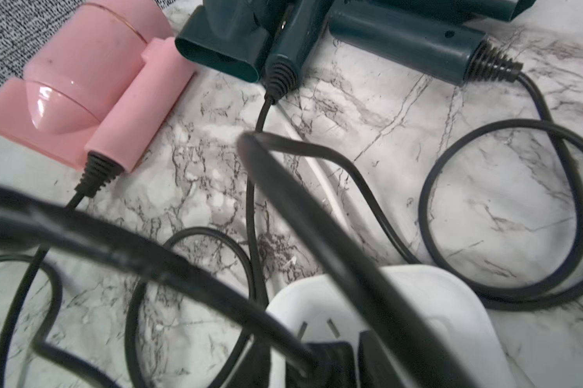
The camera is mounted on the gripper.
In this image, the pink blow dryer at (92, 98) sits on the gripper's left.
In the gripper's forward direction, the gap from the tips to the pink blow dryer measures 0.159 metres.
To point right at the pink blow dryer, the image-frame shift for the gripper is up.
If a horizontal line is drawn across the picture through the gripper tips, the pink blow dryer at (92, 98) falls above it.
